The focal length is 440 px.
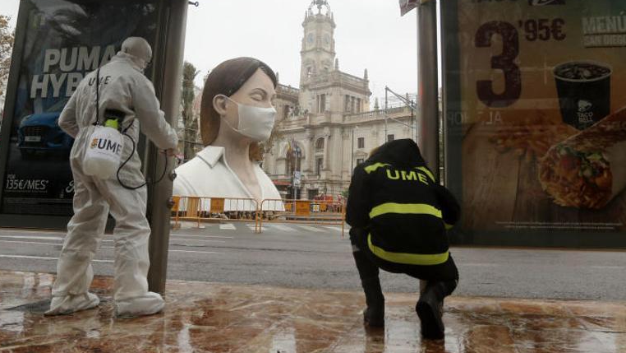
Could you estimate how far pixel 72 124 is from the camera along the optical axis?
2.92m

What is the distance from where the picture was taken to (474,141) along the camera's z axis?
3125 millimetres

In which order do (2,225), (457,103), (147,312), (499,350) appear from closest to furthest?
(499,350), (147,312), (457,103), (2,225)

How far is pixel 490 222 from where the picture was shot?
10.1 feet

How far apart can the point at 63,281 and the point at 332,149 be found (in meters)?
43.7

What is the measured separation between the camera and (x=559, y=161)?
118 inches

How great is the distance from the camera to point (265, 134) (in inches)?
572

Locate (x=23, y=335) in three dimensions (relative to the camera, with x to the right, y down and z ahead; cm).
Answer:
(-143, 78, 216)

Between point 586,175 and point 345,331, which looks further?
point 586,175

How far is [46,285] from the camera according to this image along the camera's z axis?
3.65 m

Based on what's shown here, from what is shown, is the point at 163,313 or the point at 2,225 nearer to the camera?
the point at 163,313

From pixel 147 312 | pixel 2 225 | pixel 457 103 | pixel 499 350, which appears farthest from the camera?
pixel 2 225

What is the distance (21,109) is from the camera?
384 centimetres

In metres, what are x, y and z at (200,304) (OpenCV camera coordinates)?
(-0.78, 0.88, 3.01)

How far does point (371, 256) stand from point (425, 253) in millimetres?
310

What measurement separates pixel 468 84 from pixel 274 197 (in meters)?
13.3

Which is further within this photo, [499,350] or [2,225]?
[2,225]

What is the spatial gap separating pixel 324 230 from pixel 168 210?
12.3 m

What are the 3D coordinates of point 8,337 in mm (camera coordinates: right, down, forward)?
(-1462, 773, 2100)

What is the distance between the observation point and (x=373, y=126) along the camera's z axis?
41122 millimetres

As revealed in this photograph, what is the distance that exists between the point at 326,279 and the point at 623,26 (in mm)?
3588

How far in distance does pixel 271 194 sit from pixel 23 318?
13526mm

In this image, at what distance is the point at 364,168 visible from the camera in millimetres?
2447
